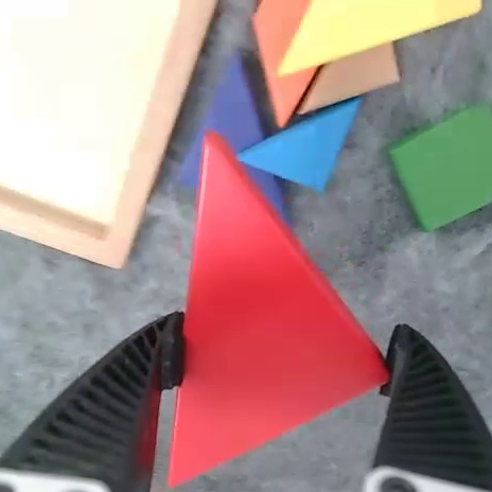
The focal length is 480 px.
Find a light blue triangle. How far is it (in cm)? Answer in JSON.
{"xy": [306, 148], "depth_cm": 16.1}
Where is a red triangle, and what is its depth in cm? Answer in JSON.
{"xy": [263, 329], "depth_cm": 11.2}
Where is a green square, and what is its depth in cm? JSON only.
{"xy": [452, 163], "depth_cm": 16.8}
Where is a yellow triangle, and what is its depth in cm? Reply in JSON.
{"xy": [370, 20], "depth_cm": 14.1}
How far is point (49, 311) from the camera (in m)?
0.195
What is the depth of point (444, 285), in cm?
19.2
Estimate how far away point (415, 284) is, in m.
0.192
